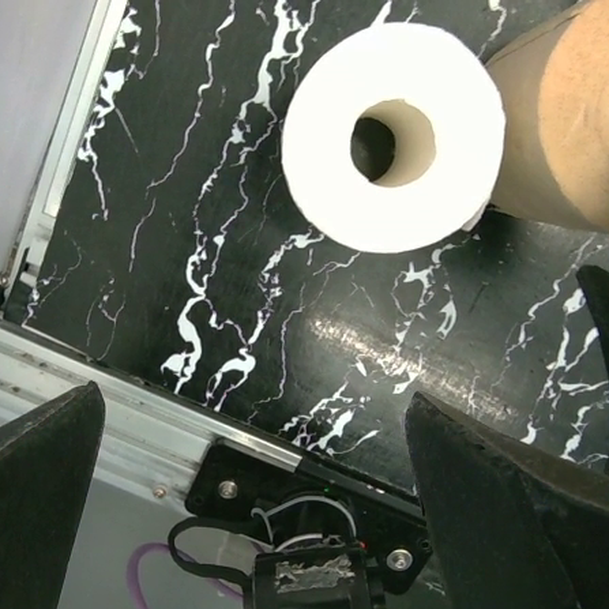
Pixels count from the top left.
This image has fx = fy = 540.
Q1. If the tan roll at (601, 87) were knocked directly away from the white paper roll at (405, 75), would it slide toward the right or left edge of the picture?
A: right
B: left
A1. A

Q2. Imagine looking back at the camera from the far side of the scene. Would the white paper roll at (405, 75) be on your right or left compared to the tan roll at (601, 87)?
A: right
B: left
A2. A

